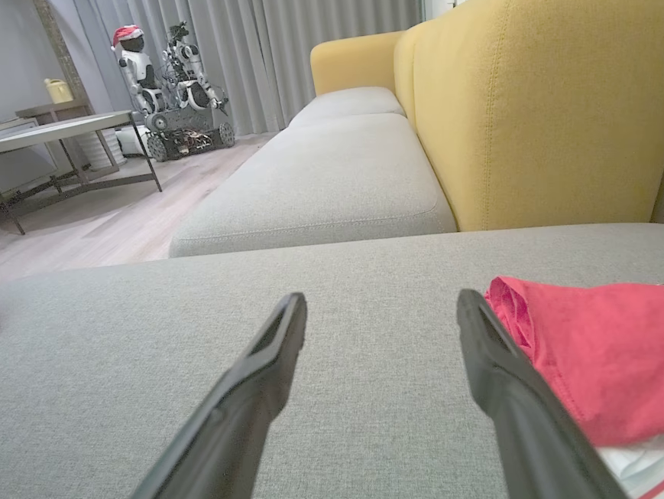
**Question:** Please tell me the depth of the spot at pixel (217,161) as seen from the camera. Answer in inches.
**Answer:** 119.6

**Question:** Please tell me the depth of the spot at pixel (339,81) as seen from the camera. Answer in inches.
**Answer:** 114.0

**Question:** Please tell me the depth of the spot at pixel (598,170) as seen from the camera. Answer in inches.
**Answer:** 21.3

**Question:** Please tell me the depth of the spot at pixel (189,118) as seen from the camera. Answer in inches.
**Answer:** 135.4

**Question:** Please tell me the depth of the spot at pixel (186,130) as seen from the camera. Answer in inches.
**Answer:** 134.3

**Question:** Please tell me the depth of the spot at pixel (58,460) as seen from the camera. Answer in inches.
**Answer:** 10.9

